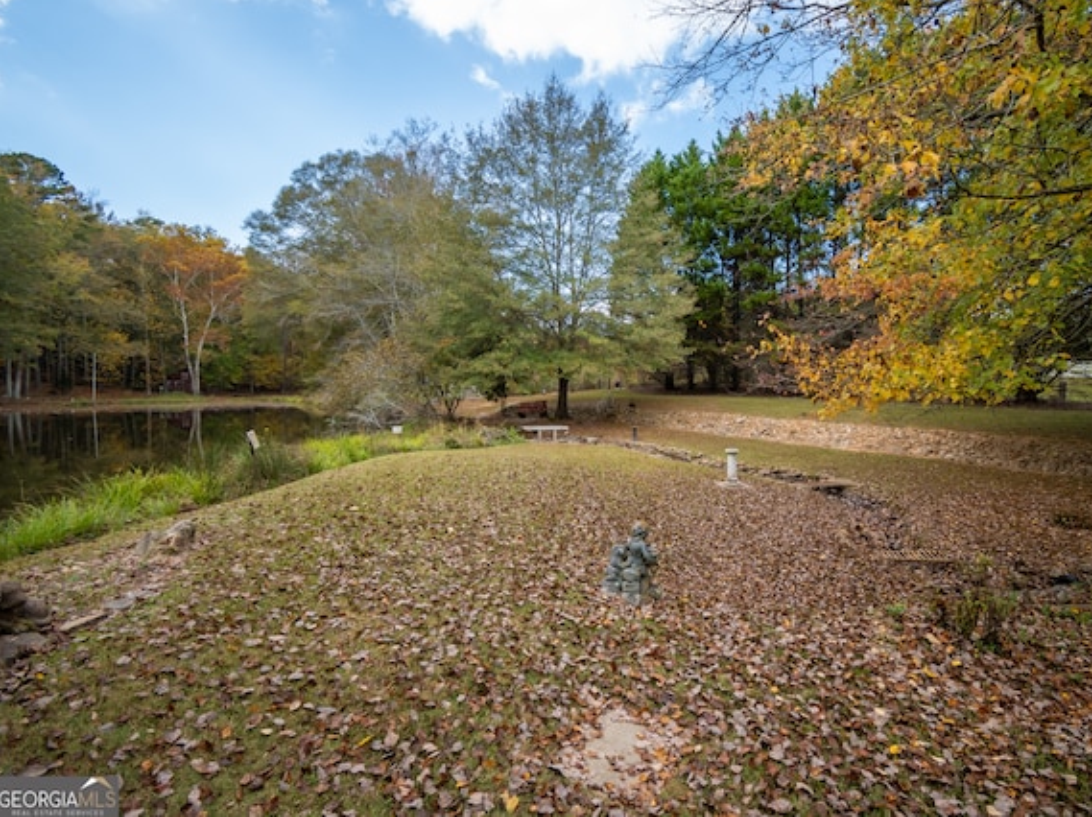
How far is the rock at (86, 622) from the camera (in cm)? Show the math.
Edges: (58, 630), (107, 612)
Actual size ≈ 39.0 cm
Size in pixels = √((107 - 58)² + (630 - 612)²) = 52 px
Focal length ≈ 510 px
Distance from the camera = focal length · actual size / size in pixels = 510 · 39.0 / 52 = 382.5 cm
